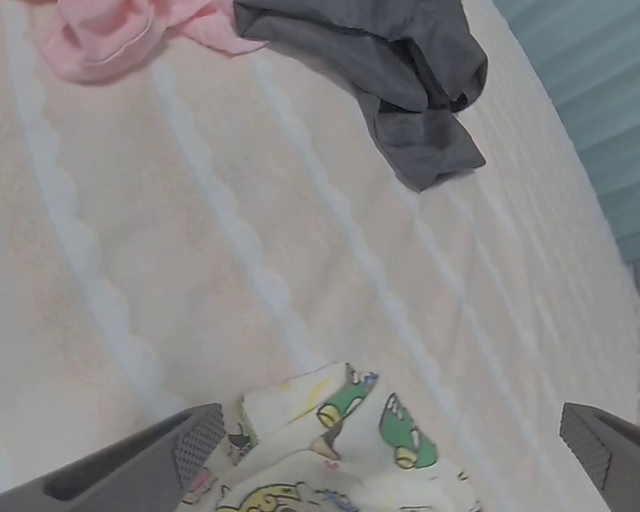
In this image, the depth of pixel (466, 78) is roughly 30.9 centimeters.
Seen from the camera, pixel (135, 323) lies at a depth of 15.6 centimeters.
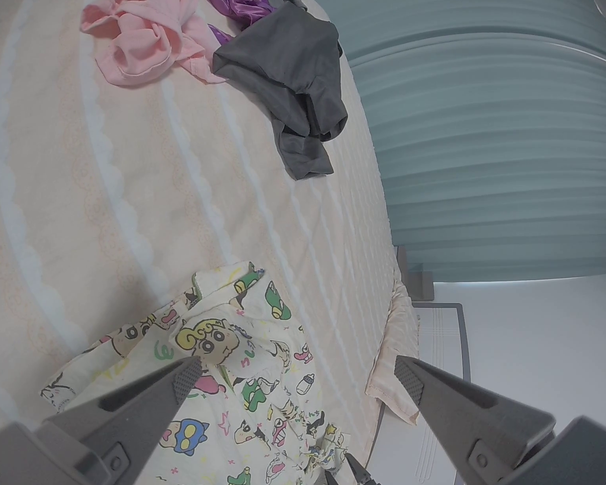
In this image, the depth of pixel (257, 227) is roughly 24.6 centimeters.
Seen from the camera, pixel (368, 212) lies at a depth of 73.9 centimeters.
